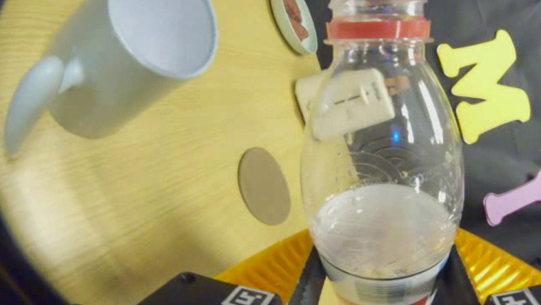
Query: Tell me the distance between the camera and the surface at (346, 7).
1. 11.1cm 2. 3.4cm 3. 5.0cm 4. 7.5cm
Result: 4
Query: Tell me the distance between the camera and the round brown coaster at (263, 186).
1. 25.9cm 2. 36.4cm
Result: 2
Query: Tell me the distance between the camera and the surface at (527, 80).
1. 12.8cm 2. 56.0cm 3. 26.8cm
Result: 2
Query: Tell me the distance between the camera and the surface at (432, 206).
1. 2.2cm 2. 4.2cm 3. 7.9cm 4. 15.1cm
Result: 3
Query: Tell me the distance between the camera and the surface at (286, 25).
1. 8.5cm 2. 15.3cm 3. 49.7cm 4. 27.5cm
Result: 3
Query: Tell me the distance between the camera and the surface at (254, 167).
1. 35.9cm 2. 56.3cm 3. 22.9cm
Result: 1
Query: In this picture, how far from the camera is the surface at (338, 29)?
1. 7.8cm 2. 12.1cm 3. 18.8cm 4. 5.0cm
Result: 1
